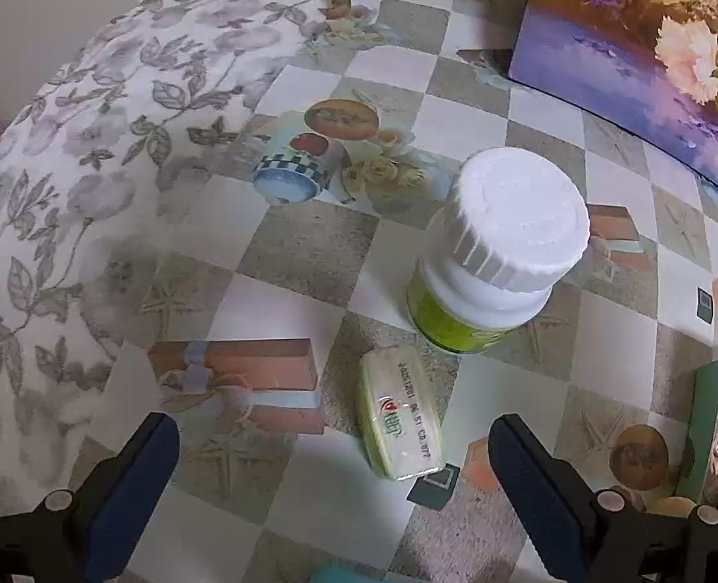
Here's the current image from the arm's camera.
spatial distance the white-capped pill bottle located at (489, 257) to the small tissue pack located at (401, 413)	2 inches
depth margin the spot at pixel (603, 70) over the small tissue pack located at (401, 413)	5 inches
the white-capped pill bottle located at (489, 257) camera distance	5 inches
